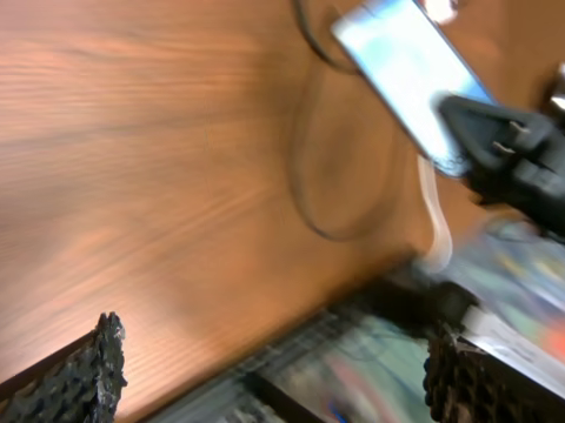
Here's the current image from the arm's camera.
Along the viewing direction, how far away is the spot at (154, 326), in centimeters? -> approximately 39.5cm
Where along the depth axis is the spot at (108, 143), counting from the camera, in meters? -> approximately 0.340m
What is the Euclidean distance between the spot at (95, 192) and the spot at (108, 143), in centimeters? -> approximately 4.5cm
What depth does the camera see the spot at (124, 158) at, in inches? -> approximately 13.8in
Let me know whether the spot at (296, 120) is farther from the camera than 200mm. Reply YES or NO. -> YES
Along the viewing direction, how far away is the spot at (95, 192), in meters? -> approximately 0.338m
